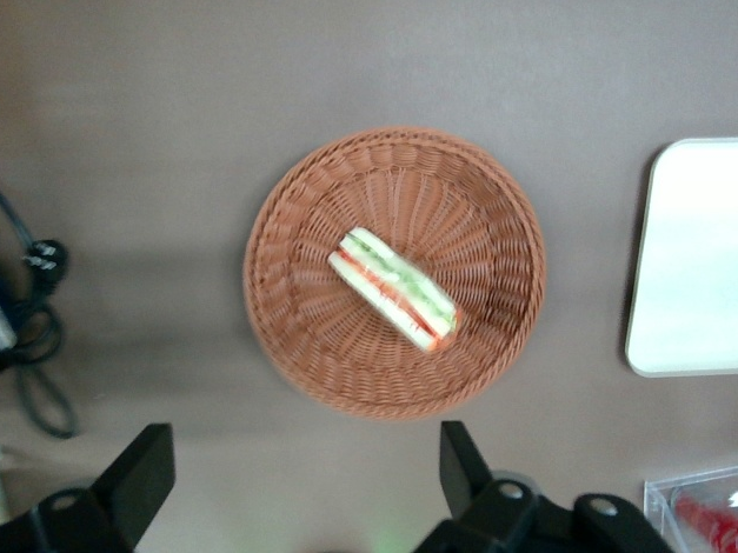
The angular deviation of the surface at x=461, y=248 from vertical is 85 deg.
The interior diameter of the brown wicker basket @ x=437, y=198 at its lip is 27.3 cm.
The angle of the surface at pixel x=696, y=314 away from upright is 89 deg.
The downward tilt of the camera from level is 74 deg.
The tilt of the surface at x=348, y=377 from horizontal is 63 deg.
